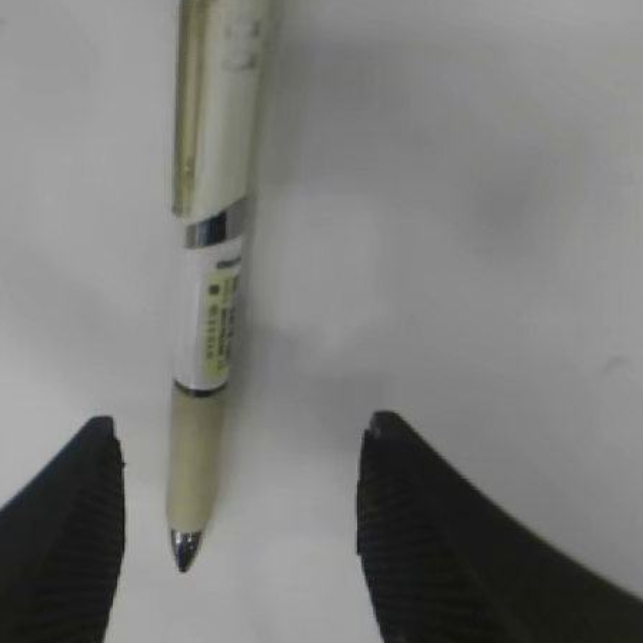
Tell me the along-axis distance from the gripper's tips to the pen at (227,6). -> Still 0.9 in.
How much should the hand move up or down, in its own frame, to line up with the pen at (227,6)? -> Move 2.7 in up.
